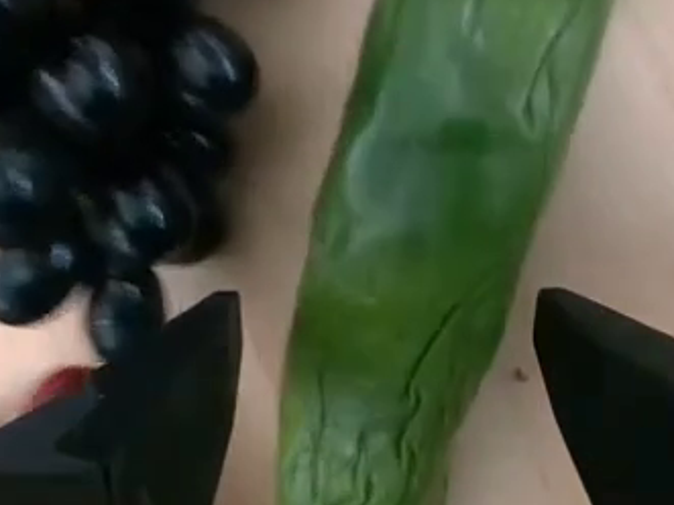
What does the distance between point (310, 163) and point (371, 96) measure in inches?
1.50

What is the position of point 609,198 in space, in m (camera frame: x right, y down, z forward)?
(0.049, -0.010, 0.117)

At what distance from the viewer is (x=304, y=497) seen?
10.6cm

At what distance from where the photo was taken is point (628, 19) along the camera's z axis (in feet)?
0.37

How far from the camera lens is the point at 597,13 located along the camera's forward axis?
0.09 meters

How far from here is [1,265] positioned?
0.09m

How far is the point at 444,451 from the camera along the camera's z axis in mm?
107

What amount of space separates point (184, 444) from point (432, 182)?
4.7 centimetres

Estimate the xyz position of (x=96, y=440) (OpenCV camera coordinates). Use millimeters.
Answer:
(-21, 17, 60)

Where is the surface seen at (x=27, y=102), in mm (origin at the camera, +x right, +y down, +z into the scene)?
(-45, -22, 94)

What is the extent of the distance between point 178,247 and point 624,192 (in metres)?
0.08

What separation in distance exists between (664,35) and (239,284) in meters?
0.09

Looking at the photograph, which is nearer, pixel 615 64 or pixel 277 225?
pixel 615 64

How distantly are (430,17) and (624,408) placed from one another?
2.27 inches

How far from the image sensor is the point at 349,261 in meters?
0.10

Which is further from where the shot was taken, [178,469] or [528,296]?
[528,296]

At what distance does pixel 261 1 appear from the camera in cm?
13.0

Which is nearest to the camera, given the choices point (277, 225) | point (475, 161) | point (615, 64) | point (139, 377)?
point (139, 377)

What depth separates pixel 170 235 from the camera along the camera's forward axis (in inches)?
3.86

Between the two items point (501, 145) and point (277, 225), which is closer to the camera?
point (501, 145)

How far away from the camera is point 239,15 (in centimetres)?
13.2

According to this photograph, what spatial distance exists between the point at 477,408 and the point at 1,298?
0.09m

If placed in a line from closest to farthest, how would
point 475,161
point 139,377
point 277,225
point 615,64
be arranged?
point 139,377 → point 475,161 → point 615,64 → point 277,225
